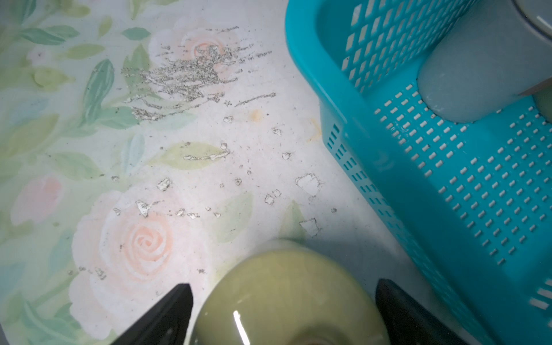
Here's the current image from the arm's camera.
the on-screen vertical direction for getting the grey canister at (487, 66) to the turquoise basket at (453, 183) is down
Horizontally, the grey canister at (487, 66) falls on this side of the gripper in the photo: right
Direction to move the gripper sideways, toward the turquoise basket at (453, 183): right.
